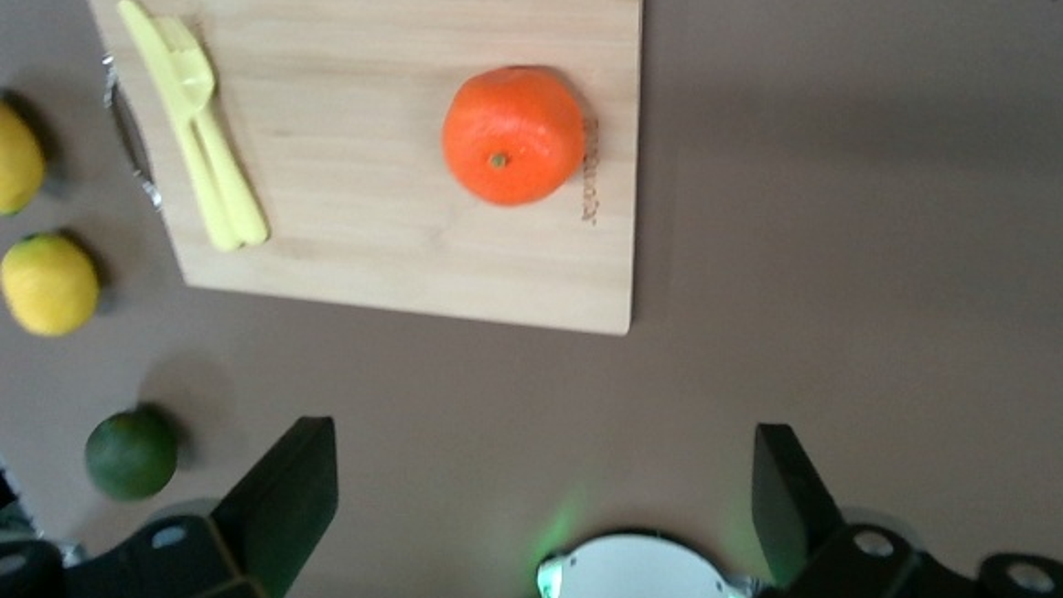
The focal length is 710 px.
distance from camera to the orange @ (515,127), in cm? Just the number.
35.5

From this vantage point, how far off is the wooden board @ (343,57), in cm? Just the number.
41.2

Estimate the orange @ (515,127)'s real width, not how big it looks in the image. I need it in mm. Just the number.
73

